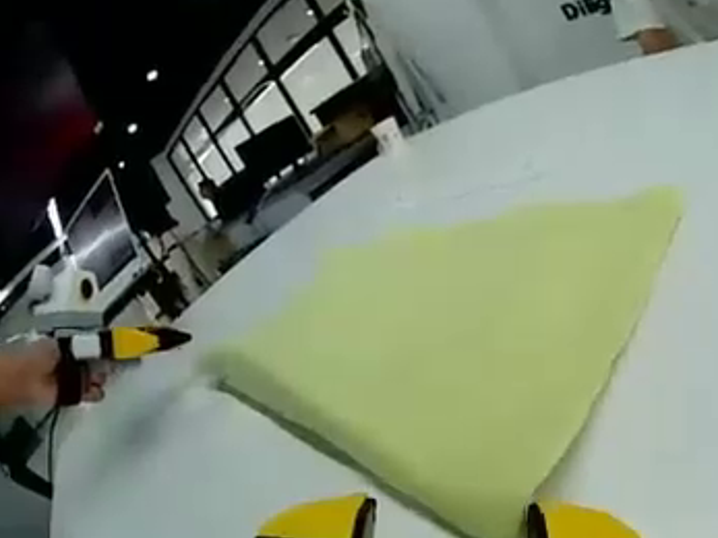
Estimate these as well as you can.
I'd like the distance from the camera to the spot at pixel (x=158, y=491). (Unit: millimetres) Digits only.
288

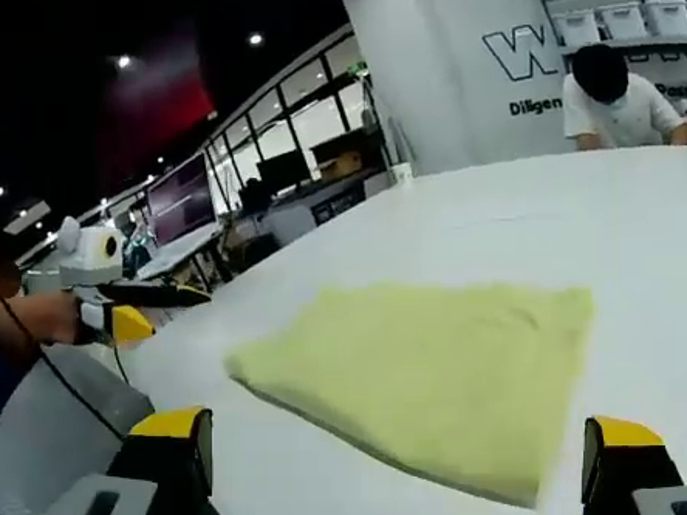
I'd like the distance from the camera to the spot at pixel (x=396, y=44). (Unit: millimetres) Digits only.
2361

